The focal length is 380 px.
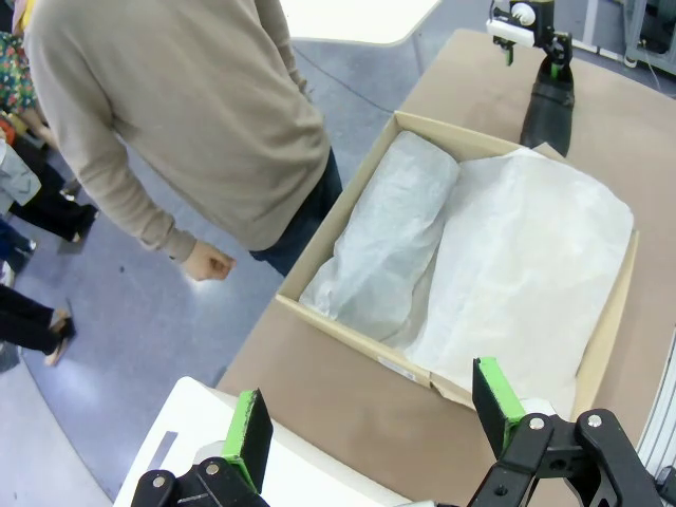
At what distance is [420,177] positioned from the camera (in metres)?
0.494

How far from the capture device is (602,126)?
0.579 m

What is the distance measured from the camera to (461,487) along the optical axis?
424 mm

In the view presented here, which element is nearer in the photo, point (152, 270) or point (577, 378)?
point (577, 378)

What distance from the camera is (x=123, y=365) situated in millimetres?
1807

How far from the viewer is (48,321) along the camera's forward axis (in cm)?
194.1

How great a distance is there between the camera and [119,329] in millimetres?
1917

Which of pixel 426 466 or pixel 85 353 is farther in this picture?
pixel 85 353

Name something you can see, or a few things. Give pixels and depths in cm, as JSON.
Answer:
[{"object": "box", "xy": [428, 129], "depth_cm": 54.7}]

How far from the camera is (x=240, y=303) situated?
5.724 feet

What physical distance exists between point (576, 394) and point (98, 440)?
7.228ft

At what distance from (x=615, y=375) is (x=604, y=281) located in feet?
0.442

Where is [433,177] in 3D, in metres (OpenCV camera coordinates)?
(0.128, -0.110, 0.501)

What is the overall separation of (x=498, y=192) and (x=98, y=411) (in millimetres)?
2206

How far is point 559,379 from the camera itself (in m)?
0.431

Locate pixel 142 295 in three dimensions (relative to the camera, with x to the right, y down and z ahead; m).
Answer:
(-1.106, 0.200, 1.966)

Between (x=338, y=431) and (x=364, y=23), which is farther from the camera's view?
(x=364, y=23)

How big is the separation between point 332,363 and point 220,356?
1.281 meters
